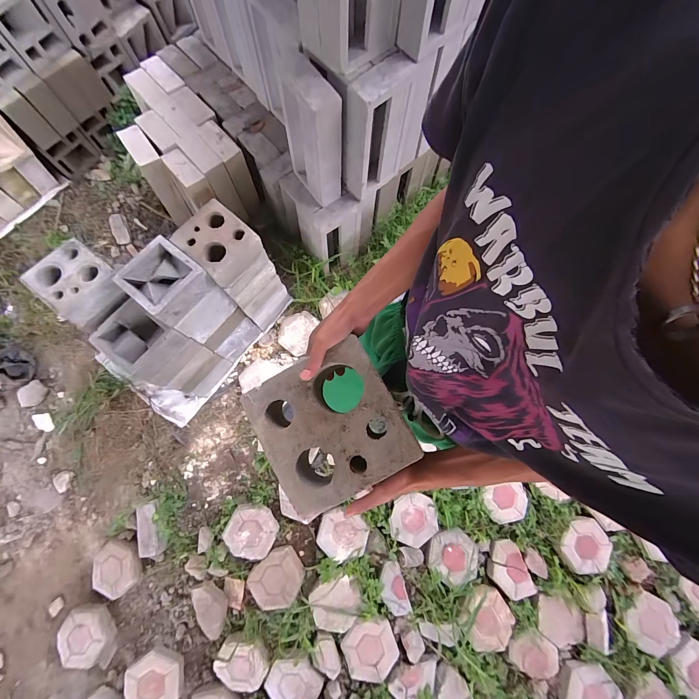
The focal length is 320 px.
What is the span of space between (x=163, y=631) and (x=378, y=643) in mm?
834

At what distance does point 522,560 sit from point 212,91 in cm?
226.6

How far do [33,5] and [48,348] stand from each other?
1282 millimetres

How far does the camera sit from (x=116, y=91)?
149.2 cm

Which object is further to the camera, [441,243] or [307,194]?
[307,194]

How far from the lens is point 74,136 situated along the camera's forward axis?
147.3cm

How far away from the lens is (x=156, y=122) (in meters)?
1.292

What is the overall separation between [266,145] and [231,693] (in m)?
2.162

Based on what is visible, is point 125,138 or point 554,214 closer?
point 554,214

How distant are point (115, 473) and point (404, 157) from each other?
1.776 meters

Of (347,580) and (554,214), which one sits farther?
(347,580)

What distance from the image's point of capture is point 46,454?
141.7cm

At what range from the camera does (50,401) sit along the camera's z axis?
1.431 m

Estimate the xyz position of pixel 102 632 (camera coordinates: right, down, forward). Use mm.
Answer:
(-966, 1105, 1259)

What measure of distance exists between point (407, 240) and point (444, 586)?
1356mm

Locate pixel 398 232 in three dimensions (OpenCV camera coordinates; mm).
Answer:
(224, -535, 1477)

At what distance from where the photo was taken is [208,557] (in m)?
1.273

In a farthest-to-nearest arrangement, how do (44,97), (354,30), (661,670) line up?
(44,97) > (661,670) > (354,30)

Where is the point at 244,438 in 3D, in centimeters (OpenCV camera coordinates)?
(-46.3, 39.0, 141.6)

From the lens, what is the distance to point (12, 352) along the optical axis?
55.76 inches

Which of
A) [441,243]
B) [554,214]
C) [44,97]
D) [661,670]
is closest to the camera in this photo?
[554,214]

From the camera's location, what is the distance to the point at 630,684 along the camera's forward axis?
1141 millimetres

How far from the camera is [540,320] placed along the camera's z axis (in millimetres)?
228
